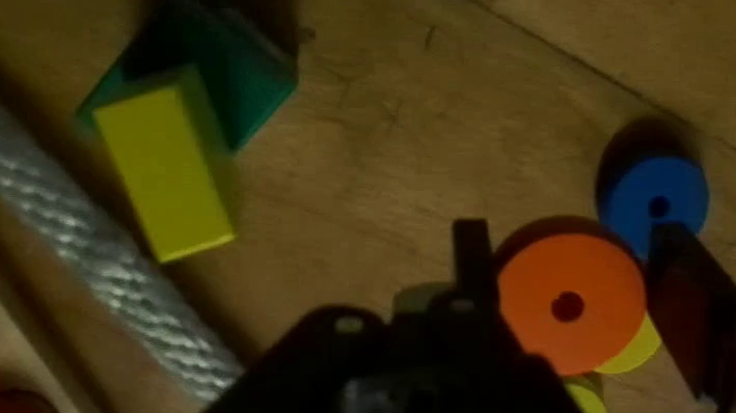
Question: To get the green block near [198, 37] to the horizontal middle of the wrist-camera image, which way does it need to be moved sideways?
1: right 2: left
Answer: 1

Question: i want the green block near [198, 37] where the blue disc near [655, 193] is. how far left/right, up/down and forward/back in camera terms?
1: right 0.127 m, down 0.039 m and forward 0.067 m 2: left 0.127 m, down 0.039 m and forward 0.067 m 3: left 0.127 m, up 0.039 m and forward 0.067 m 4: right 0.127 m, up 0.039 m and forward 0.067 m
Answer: 1

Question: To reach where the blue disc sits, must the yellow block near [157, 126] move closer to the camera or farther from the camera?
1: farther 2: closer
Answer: 1

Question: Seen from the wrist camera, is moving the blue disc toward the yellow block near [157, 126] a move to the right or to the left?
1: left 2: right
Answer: 1

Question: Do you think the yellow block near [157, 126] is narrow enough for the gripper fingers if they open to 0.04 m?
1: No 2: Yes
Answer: 2

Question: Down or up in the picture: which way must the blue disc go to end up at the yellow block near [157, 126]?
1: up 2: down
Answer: 1

